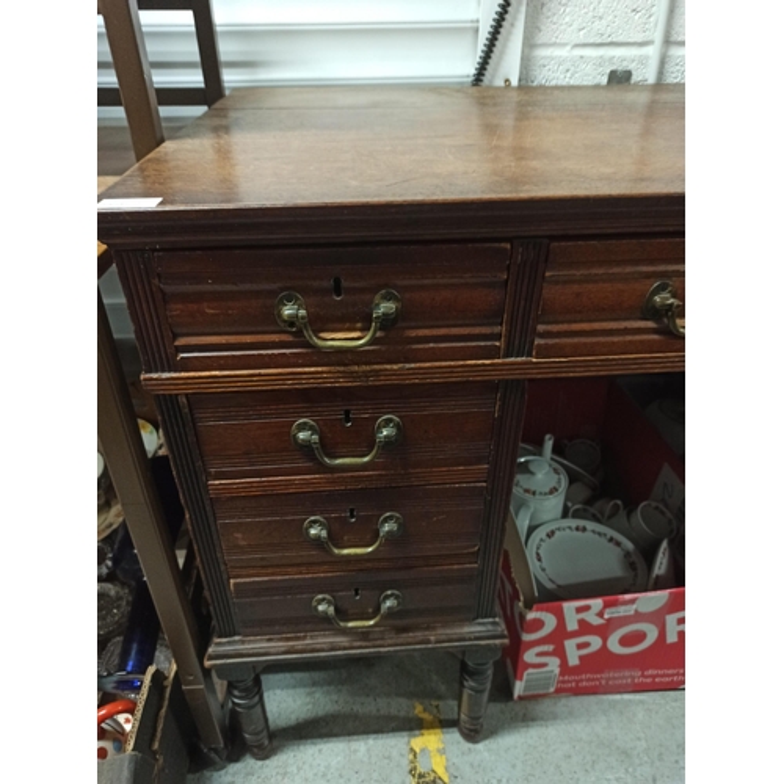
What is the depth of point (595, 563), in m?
1.046
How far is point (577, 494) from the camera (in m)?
1.224
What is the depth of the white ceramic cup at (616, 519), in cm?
114.3
